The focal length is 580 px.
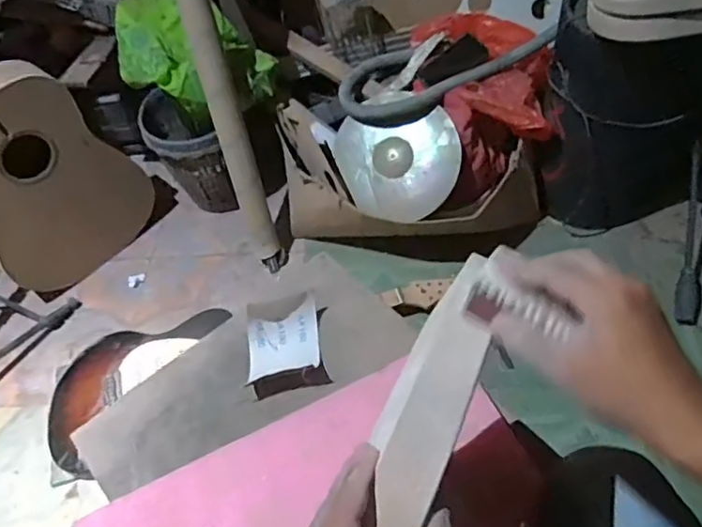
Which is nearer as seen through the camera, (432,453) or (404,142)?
(432,453)

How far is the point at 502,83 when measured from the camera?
51.32 inches

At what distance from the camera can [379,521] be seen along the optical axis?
1.020 ft

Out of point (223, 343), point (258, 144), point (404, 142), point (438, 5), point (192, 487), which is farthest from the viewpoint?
point (438, 5)

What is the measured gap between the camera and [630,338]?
13.37 inches

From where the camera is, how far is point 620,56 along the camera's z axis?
106.7 cm

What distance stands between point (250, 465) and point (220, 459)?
4.0cm

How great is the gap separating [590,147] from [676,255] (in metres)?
0.395

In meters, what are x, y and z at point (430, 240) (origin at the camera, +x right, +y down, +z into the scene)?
(0.185, -0.053, 1.337)

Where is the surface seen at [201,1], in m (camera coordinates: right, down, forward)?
(-0.278, -0.489, 1.126)

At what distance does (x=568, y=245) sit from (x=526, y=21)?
0.558 metres

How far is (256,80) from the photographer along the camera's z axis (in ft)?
4.254

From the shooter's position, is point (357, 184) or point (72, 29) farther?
point (72, 29)

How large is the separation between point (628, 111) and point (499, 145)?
1.015 ft

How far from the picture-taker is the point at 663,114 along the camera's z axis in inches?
44.36

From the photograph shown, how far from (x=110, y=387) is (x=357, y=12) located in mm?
1015

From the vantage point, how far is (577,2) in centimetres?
106.8

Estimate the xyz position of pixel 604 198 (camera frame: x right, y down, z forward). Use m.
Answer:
(0.567, -0.143, 1.280)

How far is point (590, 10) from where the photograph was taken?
1.050m

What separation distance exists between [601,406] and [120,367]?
1111 mm

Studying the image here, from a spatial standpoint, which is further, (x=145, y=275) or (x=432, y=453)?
(x=145, y=275)

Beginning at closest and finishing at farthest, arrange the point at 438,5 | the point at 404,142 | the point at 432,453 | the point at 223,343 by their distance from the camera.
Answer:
the point at 432,453 → the point at 223,343 → the point at 404,142 → the point at 438,5

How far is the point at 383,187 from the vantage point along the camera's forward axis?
1293 millimetres
